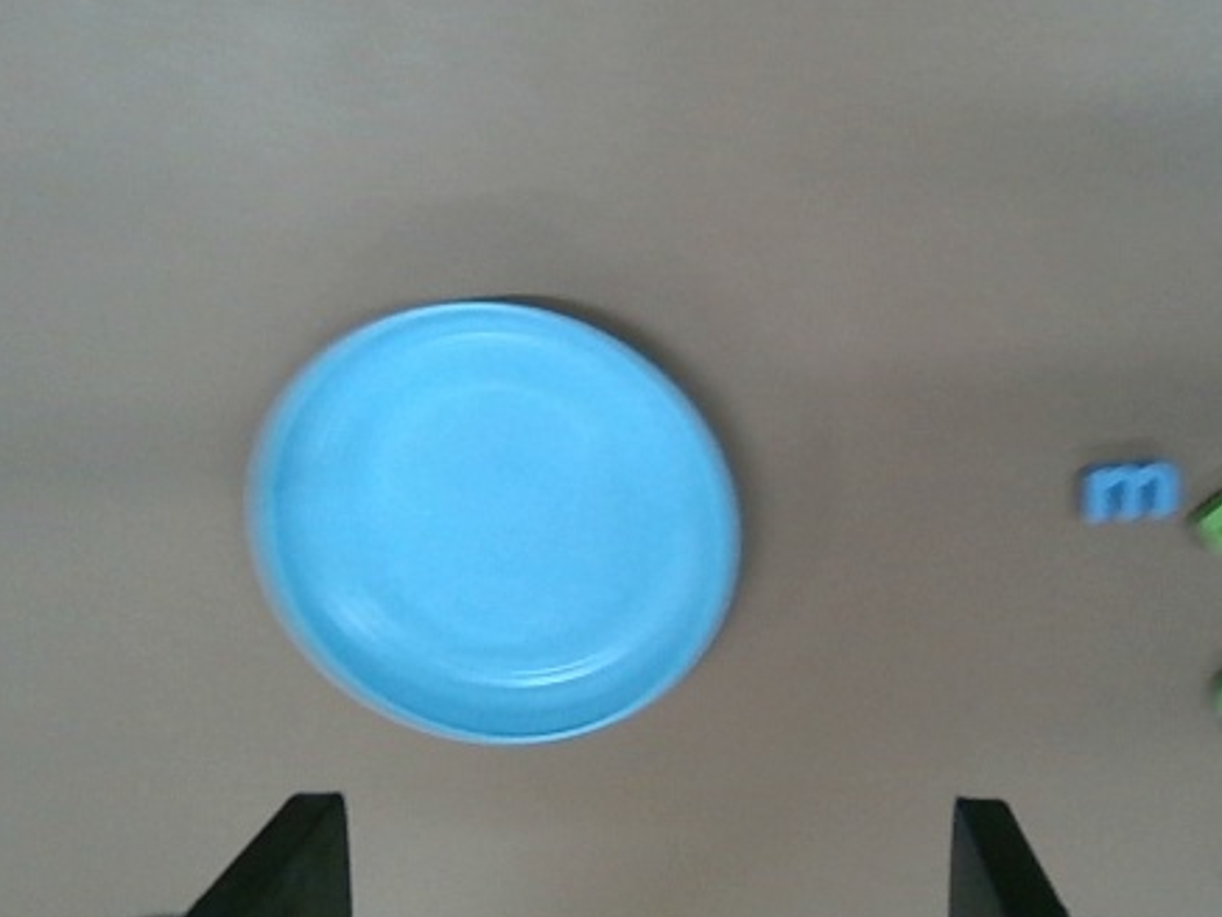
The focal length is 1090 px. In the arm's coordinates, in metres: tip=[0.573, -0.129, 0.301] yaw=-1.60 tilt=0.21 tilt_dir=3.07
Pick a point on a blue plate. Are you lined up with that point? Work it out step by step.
Blue plate: pixel (493, 510)
Going straight down, the gripper lands at: (695, 404)
Offset right in the picture ≈ -0.090 m
Offset up in the picture ≈ -0.053 m
Picture right, in the arm's axes = (cos(yaw), sin(yaw)) = (cos(-1.60), sin(-1.60)) = (-0.029, -1.000)
Picture up, in the arm's axes = (-sin(yaw), cos(yaw)) = (1.000, -0.029)
Move = offset right * picture right + offset up * picture up = -0.090 * (-0.029, -1.000) + (-0.053) * (1.000, -0.029) = (-0.050, 0.092) m
Target = tip + move = (0.573, -0.129) + (-0.050, 0.092) = (0.523, -0.037) m
Length of the move = sqrt((-0.050)^2 + 0.092^2) = 0.105 m
Lined up (within 0.02 m)? 0.105 >= 0.02, so no
